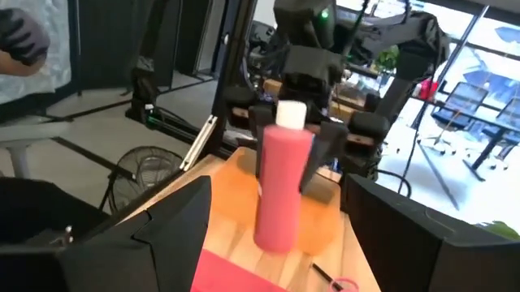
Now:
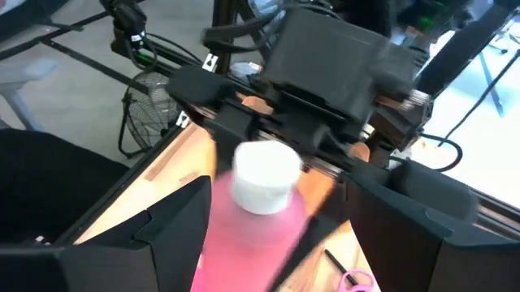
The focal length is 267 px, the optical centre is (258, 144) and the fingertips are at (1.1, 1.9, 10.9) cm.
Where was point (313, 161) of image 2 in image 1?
[306, 125]
